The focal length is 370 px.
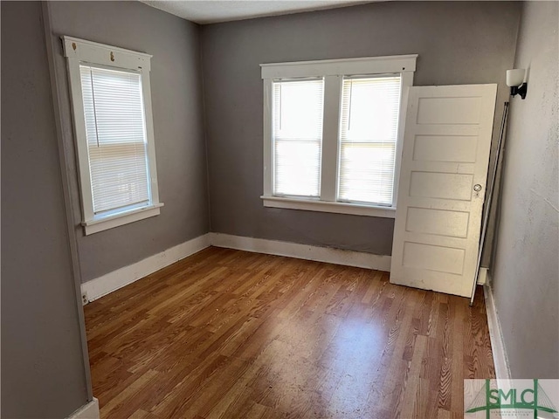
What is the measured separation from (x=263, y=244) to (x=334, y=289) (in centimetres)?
127

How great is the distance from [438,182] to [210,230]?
275 cm

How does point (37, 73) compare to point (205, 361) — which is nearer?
point (37, 73)

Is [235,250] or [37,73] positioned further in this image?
[235,250]

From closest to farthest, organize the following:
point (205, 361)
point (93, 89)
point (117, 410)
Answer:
point (117, 410)
point (205, 361)
point (93, 89)

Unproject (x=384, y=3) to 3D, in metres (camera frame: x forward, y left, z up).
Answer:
(3.47, -0.98, 1.92)

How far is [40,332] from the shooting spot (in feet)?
5.15

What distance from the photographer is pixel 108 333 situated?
2725mm

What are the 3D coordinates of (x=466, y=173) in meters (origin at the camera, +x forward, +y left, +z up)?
(3.24, -1.62, 0.31)

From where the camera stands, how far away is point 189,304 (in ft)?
10.5

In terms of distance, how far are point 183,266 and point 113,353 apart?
5.35ft

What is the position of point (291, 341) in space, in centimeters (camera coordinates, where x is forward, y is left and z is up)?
(264, -8, -93)

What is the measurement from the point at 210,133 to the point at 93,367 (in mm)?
2899

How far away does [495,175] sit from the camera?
3.35 m

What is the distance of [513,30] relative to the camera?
10.3 feet

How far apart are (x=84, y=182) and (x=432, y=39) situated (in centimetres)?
327

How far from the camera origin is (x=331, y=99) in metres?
3.79

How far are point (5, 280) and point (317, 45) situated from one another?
11.1 feet

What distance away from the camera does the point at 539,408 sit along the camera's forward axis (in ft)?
5.03

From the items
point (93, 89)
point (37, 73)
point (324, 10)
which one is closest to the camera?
point (37, 73)

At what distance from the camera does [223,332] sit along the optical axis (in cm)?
275

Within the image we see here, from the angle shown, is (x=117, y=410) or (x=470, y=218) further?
(x=470, y=218)

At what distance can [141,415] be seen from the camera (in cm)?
195
